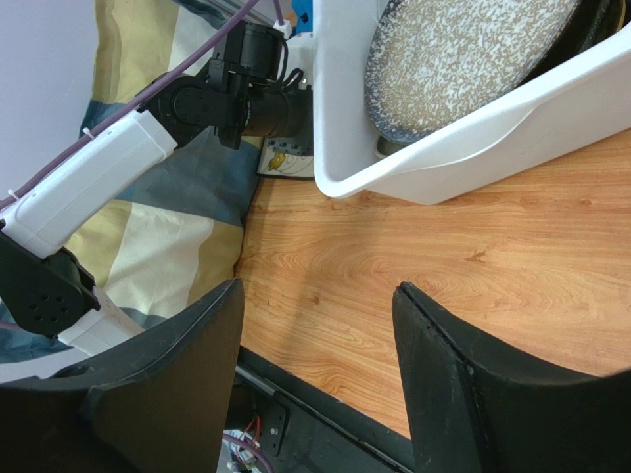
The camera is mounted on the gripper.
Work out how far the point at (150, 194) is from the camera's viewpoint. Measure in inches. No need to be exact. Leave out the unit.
28
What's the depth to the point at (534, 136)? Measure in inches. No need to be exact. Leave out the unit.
14
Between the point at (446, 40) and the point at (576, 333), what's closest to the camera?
point at (576, 333)
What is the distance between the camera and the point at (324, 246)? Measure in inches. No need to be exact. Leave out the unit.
25
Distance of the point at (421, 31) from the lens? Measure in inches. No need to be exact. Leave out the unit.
17
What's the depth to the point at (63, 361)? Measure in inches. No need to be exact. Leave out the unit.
30
